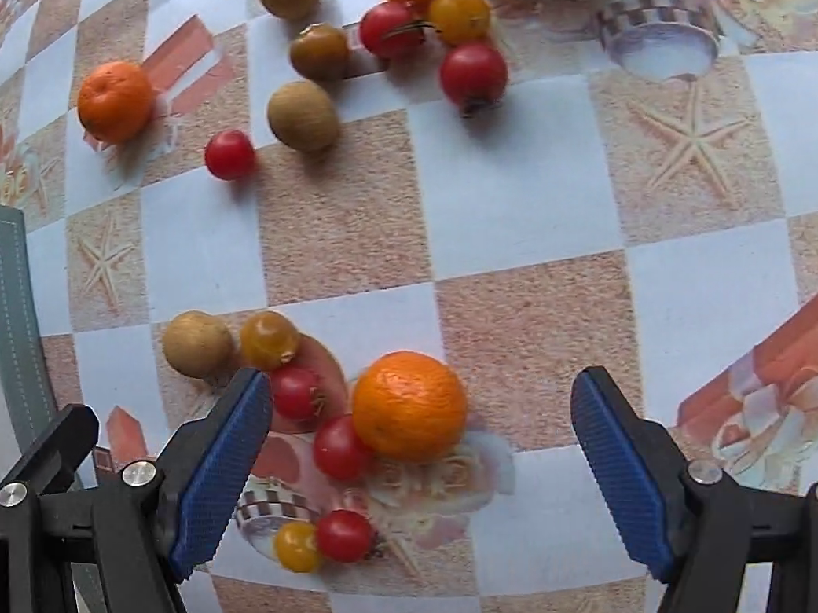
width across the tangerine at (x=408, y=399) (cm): 3.4
